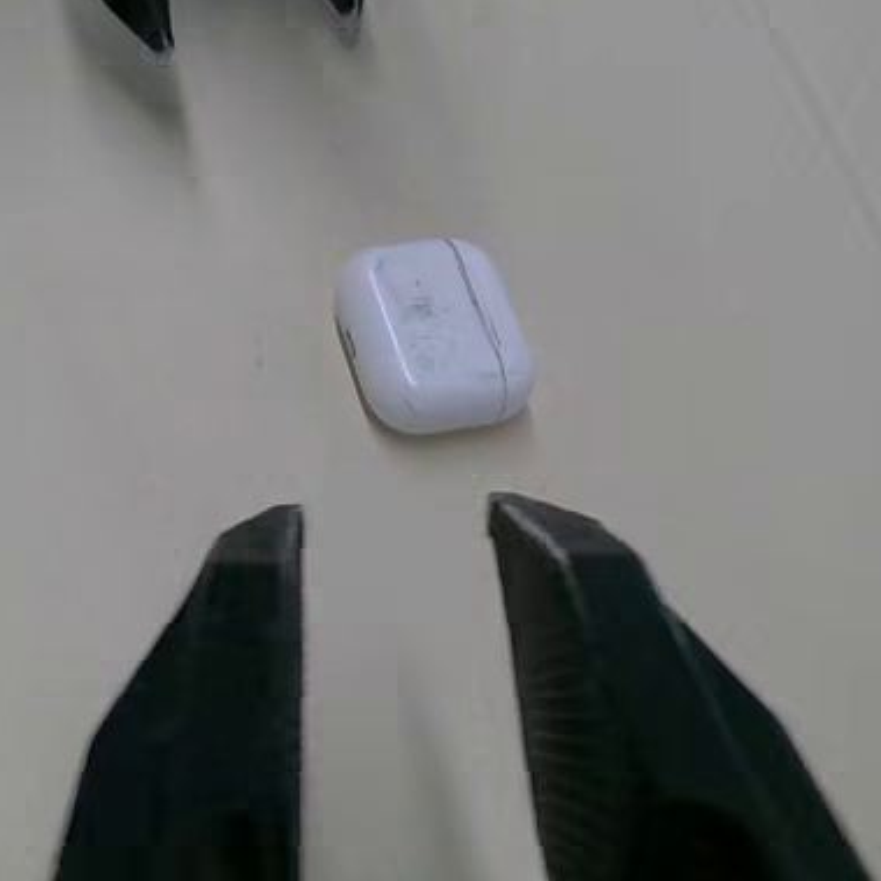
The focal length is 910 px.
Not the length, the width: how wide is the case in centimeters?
4.2

